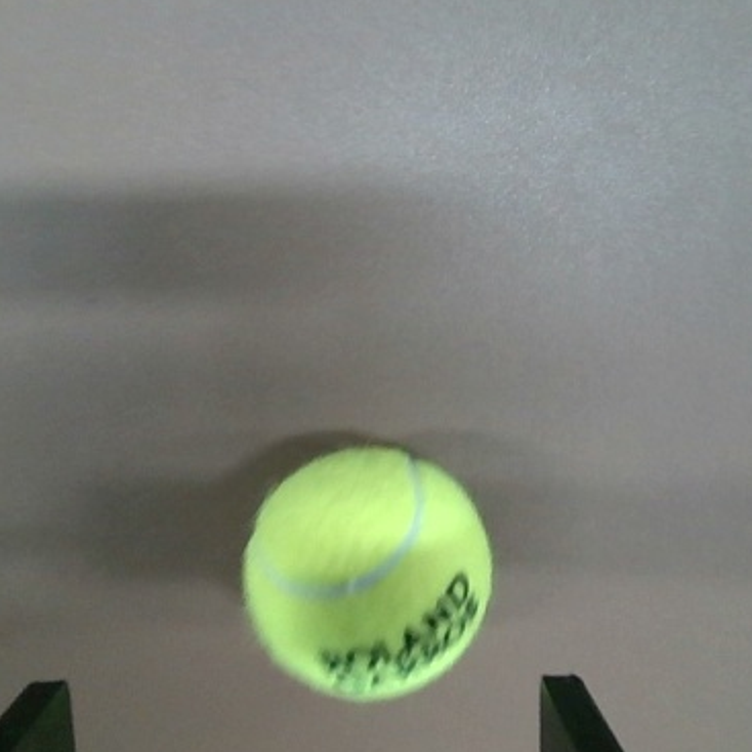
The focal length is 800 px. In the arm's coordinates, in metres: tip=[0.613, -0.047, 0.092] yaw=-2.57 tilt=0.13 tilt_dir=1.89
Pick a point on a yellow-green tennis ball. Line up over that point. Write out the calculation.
Yellow-green tennis ball: at (369, 550)
Spot straight below the gripper: (317, 621)
Error right in the image ≈ 0.012 m
Error up in the image ≈ 0.017 m
Image right, in the arm's axes = (cos(yaw), sin(yaw)) = (cos(-2.57), sin(-2.57)) = (-0.841, -0.541)
Image up, in the arm's axes = (-sin(yaw), cos(yaw)) = (0.541, -0.841)
Move = error right * image right + error up * image up = 0.012 * (-0.841, -0.541) + 0.017 * (0.541, -0.841) = (-0.001, -0.021) m
New position = tip + move = (0.613, -0.047) + (-0.001, -0.021) = (0.612, -0.068) m
Length of the move = sqrt((-0.001)^2 + (-0.021)^2) = 0.021 m
Lined up to begin with (within 0.02 m)? 0.021 >= 0.02, so no
